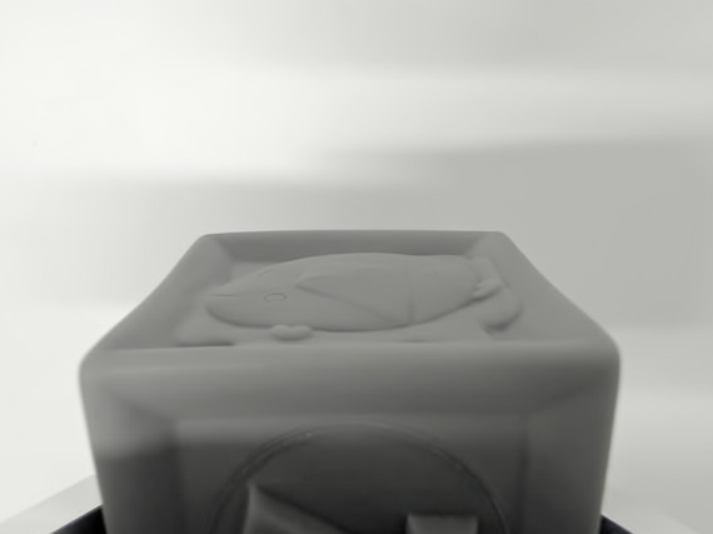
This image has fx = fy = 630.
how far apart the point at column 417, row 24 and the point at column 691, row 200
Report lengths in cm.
9.8 cm

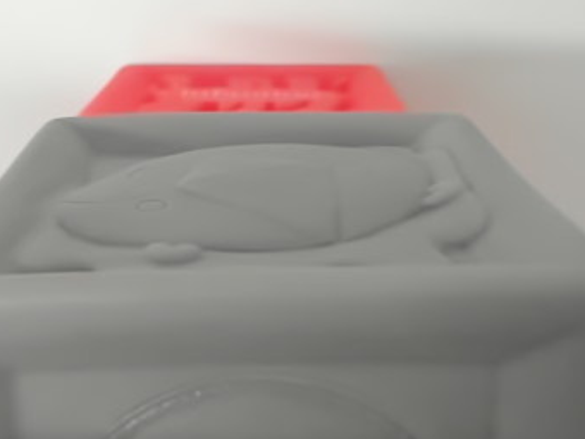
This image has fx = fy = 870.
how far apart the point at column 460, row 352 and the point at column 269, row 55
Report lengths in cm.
11.5 cm

